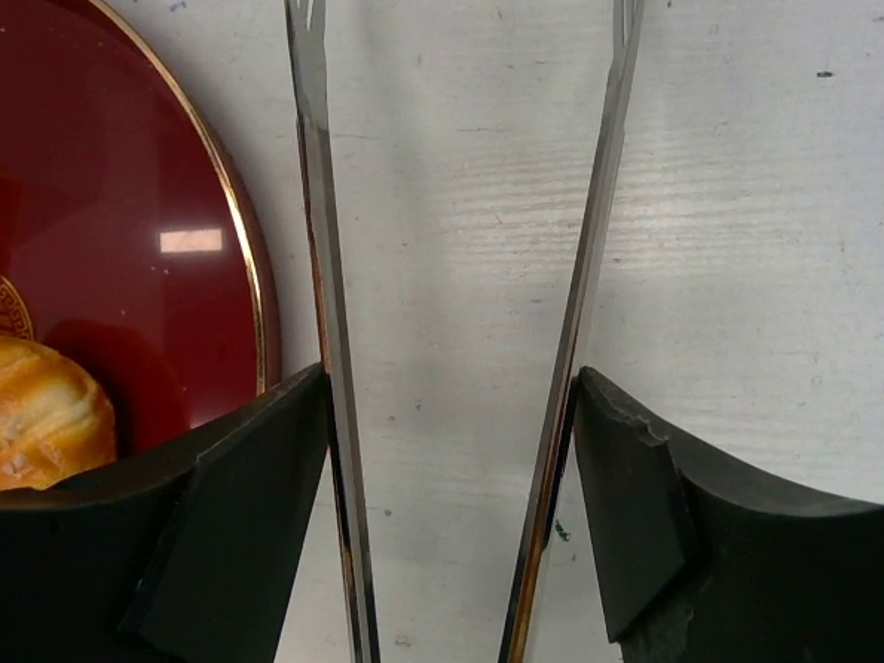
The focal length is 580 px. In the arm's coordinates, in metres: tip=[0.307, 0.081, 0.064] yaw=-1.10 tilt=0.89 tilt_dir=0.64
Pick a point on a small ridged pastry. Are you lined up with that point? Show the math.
Small ridged pastry: at (57, 418)
Where the gripper would land if lowered straight down: (488, 362)
Offset right in the image ~ -0.140 m
Offset up in the image ~ -0.020 m
Image right, in the arm's axes = (cos(yaw), sin(yaw)) = (cos(-1.10), sin(-1.10)) = (0.454, -0.891)
Image up, in the arm's axes = (-sin(yaw), cos(yaw)) = (0.891, 0.454)
Move = offset right * image right + offset up * image up = -0.140 * (0.454, -0.891) + (-0.020) * (0.891, 0.454) = (-0.081, 0.116) m
Goal = tip + move = (0.307, 0.081) + (-0.081, 0.116) = (0.226, 0.197) m
Length of the move = sqrt((-0.081)**2 + 0.116**2) = 0.141 m
Lined up (within 0.02 m)? 0.141 >= 0.02, so no
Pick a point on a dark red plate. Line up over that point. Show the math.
Dark red plate: at (137, 271)
Where the gripper would land if lowered straight down: (488, 362)
Offset right in the image ~ -0.134 m
Offset up in the image ~ 0.031 m
Image right, in the arm's axes = (cos(yaw), sin(yaw)) = (cos(-1.10), sin(-1.10)) = (0.454, -0.891)
Image up, in the arm's axes = (-sin(yaw), cos(yaw)) = (0.891, 0.454)
Move = offset right * image right + offset up * image up = -0.134 * (0.454, -0.891) + 0.031 * (0.891, 0.454) = (-0.033, 0.133) m
Goal = tip + move = (0.307, 0.081) + (-0.033, 0.133) = (0.274, 0.214) m
Length of the move = sqrt((-0.033)**2 + 0.133**2) = 0.137 m
Already lined up (within 0.02 m)? 0.137 >= 0.02, so no
